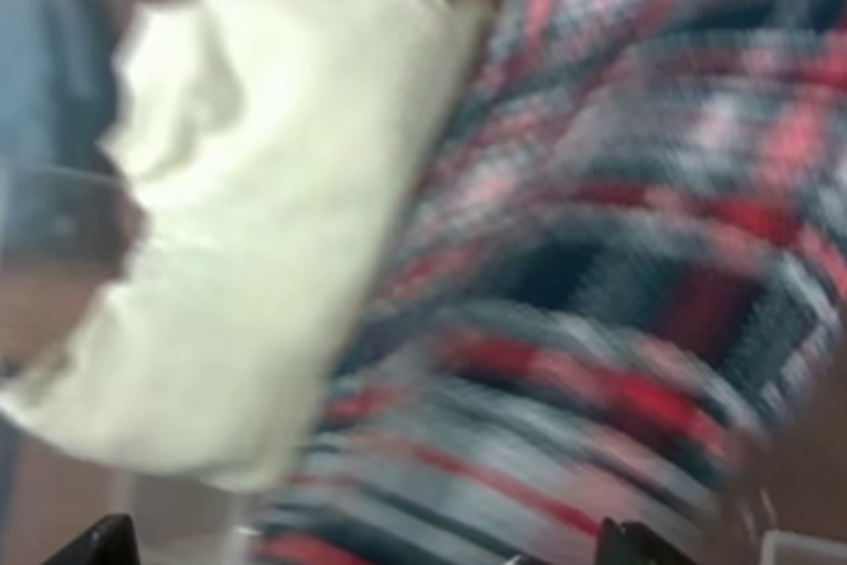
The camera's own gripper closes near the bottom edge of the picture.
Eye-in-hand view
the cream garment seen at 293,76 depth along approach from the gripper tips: 19.2 cm
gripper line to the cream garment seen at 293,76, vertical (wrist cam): Up 2.1 cm
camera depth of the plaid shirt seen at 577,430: 14.4 cm
